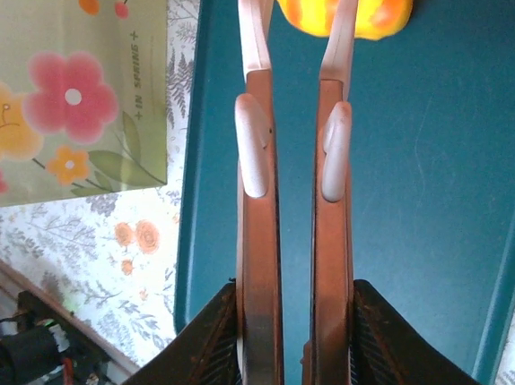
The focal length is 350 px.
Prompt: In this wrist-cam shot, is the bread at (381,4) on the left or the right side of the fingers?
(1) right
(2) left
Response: (1) right

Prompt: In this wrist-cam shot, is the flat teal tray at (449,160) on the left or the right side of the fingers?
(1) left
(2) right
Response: (2) right

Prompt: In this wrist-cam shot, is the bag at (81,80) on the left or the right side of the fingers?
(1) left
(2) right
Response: (1) left

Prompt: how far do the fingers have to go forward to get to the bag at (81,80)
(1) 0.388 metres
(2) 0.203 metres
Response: (2) 0.203 metres

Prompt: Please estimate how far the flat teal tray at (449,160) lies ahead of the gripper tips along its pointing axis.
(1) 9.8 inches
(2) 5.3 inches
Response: (2) 5.3 inches

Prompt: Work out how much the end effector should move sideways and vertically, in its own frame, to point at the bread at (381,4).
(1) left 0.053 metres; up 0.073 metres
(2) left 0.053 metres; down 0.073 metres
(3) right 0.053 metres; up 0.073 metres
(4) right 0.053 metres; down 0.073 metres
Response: (3) right 0.053 metres; up 0.073 metres

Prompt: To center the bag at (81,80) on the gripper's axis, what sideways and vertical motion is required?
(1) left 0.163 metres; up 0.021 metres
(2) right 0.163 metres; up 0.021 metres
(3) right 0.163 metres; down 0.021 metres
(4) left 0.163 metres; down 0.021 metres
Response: (1) left 0.163 metres; up 0.021 metres

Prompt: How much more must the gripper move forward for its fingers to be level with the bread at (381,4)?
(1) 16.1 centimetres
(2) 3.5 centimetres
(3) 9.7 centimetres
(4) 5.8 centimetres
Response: (1) 16.1 centimetres

